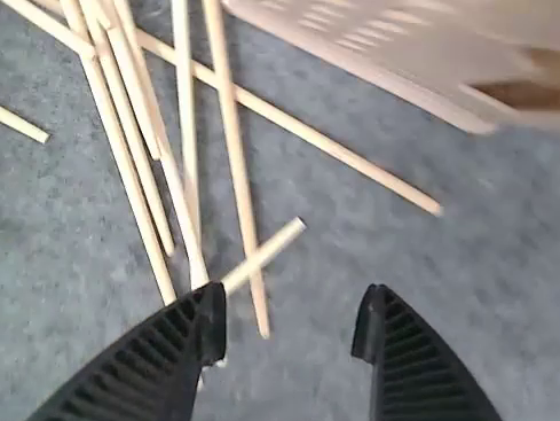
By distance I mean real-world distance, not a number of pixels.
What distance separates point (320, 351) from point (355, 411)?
0.117 feet

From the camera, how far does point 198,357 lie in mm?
113

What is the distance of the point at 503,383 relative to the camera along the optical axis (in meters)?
0.25

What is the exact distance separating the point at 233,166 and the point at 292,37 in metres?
0.06

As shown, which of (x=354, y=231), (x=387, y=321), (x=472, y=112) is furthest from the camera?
(x=354, y=231)

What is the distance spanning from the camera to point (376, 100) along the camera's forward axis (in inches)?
8.87

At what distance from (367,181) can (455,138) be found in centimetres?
4.3

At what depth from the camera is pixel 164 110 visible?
0.22 m

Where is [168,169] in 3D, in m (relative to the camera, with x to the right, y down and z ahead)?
(-0.044, -0.016, 0.205)

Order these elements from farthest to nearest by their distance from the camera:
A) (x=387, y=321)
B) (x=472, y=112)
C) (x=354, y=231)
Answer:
(x=354, y=231), (x=472, y=112), (x=387, y=321)

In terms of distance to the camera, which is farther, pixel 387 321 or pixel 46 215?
pixel 46 215

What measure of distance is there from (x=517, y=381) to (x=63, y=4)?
0.26 metres

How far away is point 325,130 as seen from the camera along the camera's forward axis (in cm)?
22.6

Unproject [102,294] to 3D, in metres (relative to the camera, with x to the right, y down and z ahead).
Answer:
(-0.079, 0.037, 0.229)

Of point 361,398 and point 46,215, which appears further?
point 361,398

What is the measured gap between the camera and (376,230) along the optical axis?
0.771 ft

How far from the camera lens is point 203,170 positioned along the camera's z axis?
0.22 meters

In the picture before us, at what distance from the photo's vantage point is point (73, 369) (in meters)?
0.23

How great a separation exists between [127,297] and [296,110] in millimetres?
111

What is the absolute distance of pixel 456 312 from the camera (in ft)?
0.80

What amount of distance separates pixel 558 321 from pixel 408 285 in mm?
76

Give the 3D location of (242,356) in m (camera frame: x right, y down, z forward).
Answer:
(-0.018, 0.068, 0.239)

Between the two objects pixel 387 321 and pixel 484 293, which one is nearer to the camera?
pixel 387 321
